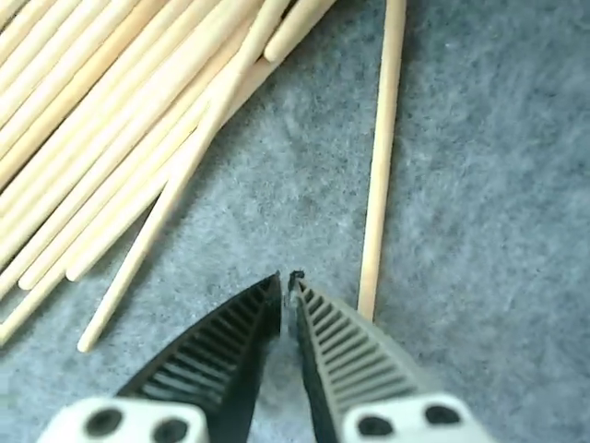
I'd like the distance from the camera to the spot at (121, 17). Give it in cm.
13.0

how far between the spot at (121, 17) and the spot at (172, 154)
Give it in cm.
4.4

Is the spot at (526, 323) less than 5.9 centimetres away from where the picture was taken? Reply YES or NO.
NO.

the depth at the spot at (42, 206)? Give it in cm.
15.3

